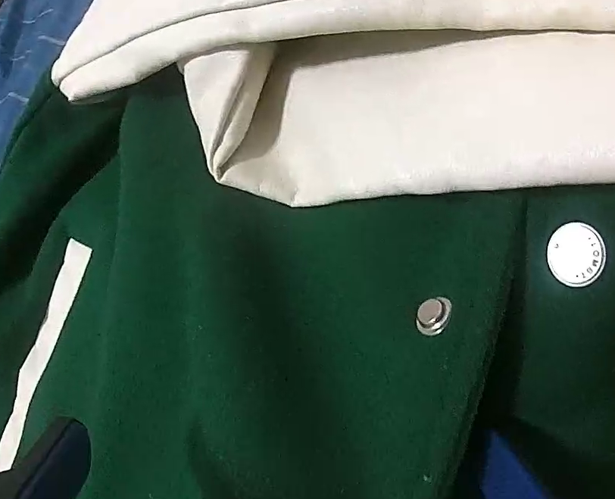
- Depth-wise, which is further back, the spot at (x=538, y=201) or the spot at (x=235, y=238)?
- the spot at (x=235, y=238)
- Let me check the distance from the spot at (x=238, y=1) to the spot at (x=129, y=106).
- 7.8 centimetres
- What's the z-distance of the spot at (x=337, y=6) from the camera?
- 11.7 centimetres
- If I drew a straight line from the spot at (x=77, y=15) to the spot at (x=235, y=238), how long would it be?
- 33.1 centimetres
- the camera and the spot at (x=77, y=15) more than 20 centimetres apart?
- yes
- Now determine: the spot at (x=238, y=1) or the spot at (x=129, y=106), which is farther from the camera?
- the spot at (x=129, y=106)
- From this vantage point, how far off is the spot at (x=0, y=291)?
- 18.5 centimetres
